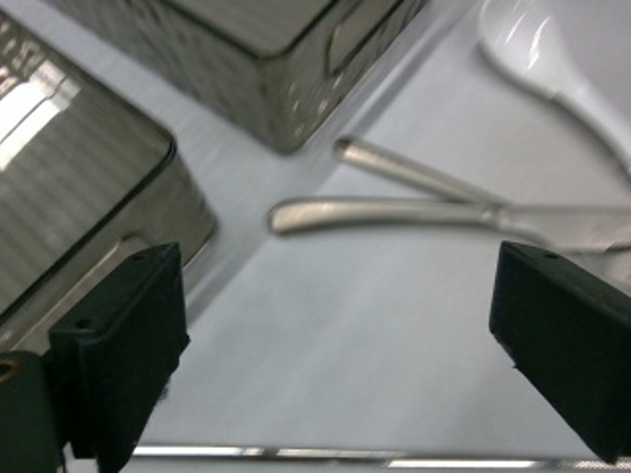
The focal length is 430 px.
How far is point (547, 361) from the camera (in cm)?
8.2
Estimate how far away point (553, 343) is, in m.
0.080
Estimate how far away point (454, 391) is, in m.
0.192
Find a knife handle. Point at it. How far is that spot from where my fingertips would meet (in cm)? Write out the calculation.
Where the fingertips would meet: pixel (342, 265), depth ≈ 11.4 cm
Knife handle: pixel (300, 213), depth ≈ 22.3 cm
Forward = object depth - fingertip depth = 22.3 - 11.4 = 10.9 cm
Right of the fingertips ≈ -1.2 cm
Down from the fingertips ≈ -2.0 cm
Total distance = sqrt(forward^2 + right^2 + down^2) = sqrt(10.9^2 + (-1.2)^2 + (-2.0)^2) = 11.1 cm
